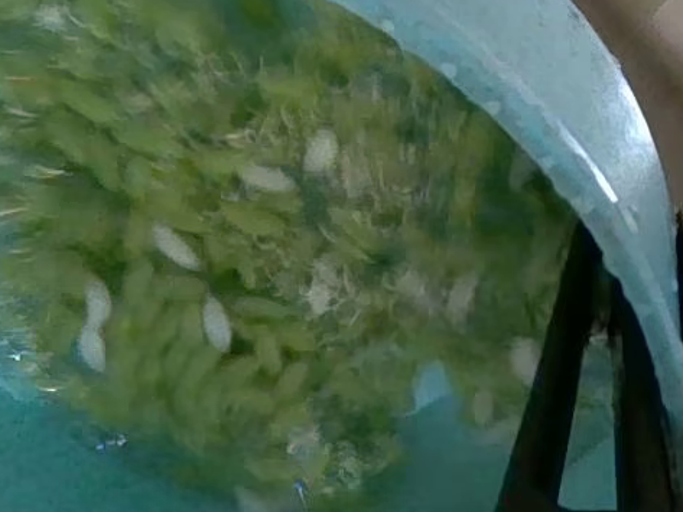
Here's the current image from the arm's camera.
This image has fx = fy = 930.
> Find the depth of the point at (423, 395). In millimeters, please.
169
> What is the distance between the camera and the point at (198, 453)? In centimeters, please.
18
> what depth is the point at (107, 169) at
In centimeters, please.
17
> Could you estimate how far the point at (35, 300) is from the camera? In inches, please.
7
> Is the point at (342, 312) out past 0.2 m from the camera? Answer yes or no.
No
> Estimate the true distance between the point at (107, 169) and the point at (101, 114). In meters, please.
0.01
